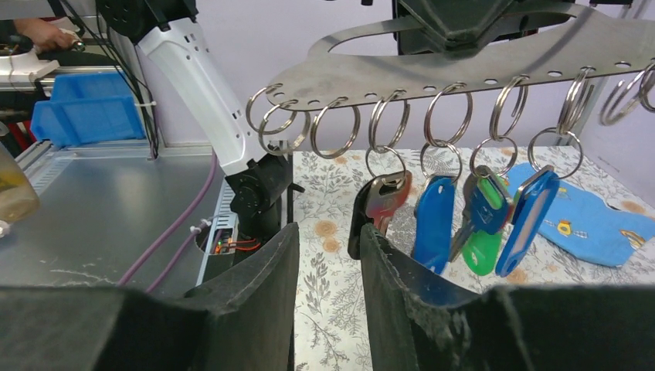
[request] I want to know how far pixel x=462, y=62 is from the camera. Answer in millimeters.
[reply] 123 millimeters.
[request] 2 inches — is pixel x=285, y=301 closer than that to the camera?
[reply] No.
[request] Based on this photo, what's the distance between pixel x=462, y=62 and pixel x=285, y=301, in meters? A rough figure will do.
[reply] 0.10 meters.
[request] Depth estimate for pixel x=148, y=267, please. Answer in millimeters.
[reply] 500 millimeters.
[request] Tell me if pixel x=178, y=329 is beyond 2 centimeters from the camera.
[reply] Yes.
